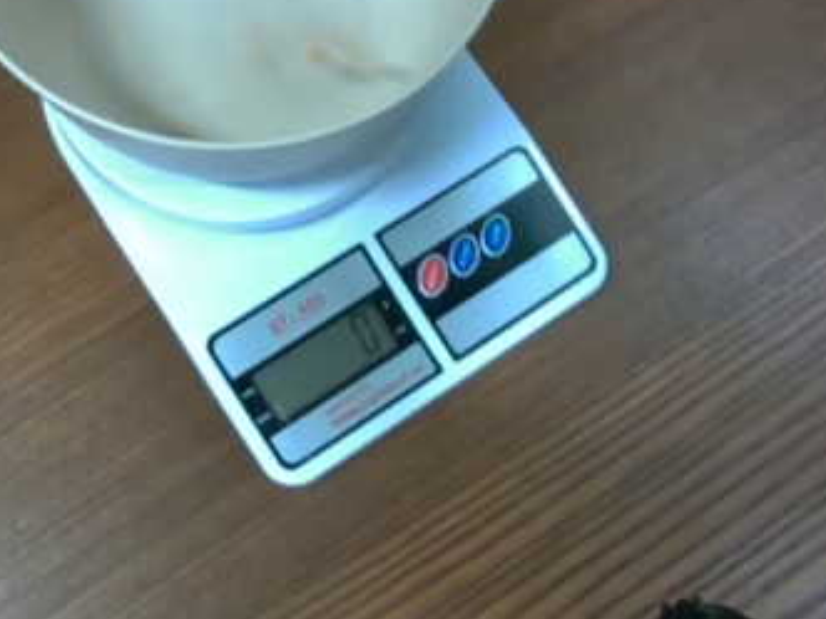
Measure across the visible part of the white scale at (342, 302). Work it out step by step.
Actual size ≈ 15.1 cm
Edges: (160, 307), (498, 92)
Apparent size = √((498 − 160)² + (307 − 92)²) = 401 px
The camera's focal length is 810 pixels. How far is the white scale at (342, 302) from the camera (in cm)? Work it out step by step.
Distance = focal length × actual size ÷ apparent size = 810 × 15.1 ÷ 401 = 30.5 cm
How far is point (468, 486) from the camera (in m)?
0.304
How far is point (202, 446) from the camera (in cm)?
30.1
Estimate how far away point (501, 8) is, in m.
0.339
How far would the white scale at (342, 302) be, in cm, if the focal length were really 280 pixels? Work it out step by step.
Distance = focal length × actual size ÷ apparent size = 280 × 15.1 ÷ 401 = 10.5 cm
